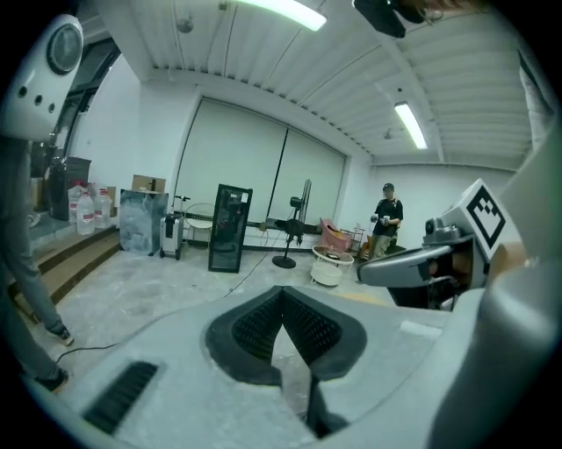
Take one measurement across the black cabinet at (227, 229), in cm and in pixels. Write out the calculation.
True size ≈ 37.9 cm
Endpoints: (212, 227), (244, 232)
Size in pixels = √((244 − 212)² + (232 − 227)²) = 32 px
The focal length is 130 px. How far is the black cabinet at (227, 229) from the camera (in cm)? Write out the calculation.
Depth = focal length × true size ÷ size in pixels = 130 × 37.9 ÷ 32 = 154.0 cm
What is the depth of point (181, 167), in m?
1.872
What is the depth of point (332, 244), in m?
2.560
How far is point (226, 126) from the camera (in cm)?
202.3
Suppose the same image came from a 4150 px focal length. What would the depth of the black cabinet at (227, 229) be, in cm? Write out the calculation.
Depth = focal length × true size ÷ size in pixels = 4150 × 37.9 ÷ 32 = 4915.2 cm
